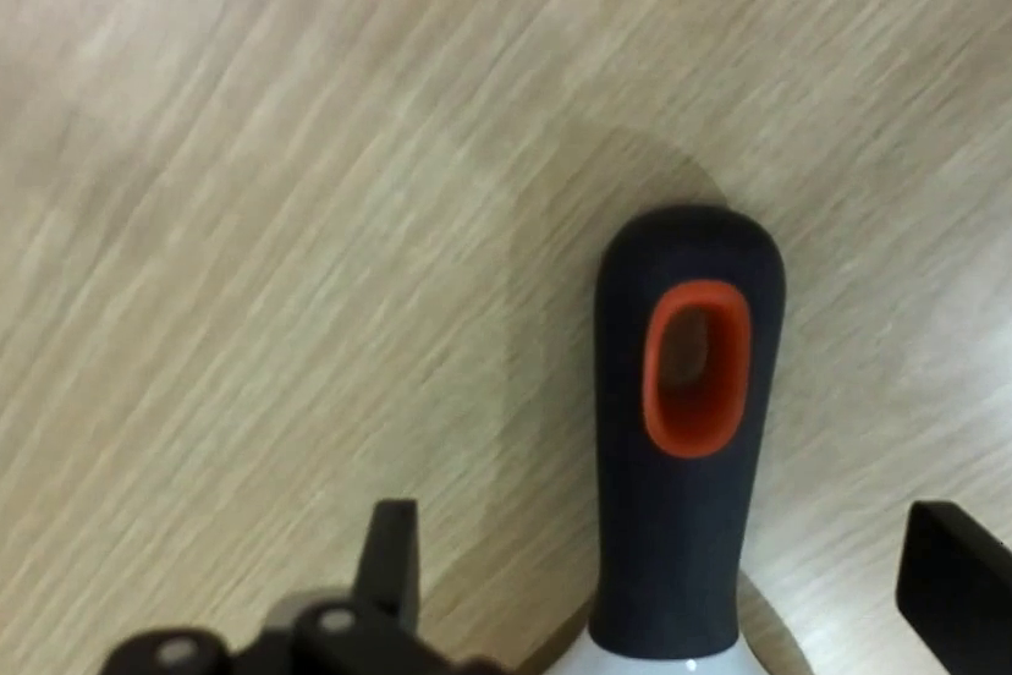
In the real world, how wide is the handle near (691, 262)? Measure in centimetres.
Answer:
3.4 cm
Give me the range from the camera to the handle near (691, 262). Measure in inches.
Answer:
6.6 in
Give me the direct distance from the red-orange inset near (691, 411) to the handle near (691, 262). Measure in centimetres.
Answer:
3.3 cm
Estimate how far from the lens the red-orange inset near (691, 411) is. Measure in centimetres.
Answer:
18.6 cm
